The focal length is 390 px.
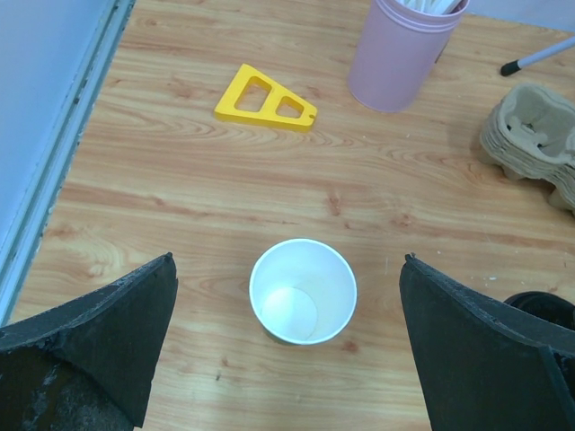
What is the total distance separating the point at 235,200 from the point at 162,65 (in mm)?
240

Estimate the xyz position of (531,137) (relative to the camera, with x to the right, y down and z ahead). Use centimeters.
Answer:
(32.5, -10.3, 51.0)

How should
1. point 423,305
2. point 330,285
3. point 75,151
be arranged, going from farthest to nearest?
point 75,151 → point 330,285 → point 423,305

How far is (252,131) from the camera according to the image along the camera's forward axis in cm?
51.8

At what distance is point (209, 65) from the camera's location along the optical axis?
561 millimetres

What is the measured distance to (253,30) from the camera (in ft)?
1.975

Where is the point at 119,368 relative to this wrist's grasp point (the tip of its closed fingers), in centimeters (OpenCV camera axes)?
(-4.3, 2.0, -5.0)

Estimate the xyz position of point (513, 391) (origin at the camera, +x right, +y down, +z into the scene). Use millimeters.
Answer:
(44, 34, 74)

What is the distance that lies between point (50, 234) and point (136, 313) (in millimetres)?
385

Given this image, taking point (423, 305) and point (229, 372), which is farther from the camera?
point (229, 372)

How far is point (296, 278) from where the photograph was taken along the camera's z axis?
1.331 ft

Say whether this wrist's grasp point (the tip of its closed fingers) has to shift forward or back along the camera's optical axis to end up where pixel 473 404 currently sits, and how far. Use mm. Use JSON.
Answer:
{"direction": "back", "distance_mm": 59}

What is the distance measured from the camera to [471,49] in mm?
643

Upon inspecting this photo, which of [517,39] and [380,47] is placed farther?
[517,39]

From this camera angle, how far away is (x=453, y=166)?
53.0cm

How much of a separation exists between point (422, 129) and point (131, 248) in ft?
1.369

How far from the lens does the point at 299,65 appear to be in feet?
1.906

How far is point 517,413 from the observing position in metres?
0.073

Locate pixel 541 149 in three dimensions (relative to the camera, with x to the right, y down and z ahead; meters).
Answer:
(0.331, -0.086, 0.500)

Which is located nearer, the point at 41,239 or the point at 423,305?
the point at 423,305

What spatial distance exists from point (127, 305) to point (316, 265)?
273 millimetres

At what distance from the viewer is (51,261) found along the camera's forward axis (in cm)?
41.4

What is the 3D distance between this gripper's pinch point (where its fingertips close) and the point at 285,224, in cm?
31.4

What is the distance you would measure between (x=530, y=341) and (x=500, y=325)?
10 millimetres

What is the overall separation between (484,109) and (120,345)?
626 mm

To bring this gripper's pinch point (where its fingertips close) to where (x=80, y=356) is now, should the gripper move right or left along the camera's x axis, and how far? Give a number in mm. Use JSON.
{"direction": "left", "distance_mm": 43}

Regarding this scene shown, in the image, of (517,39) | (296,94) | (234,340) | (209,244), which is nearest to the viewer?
(234,340)
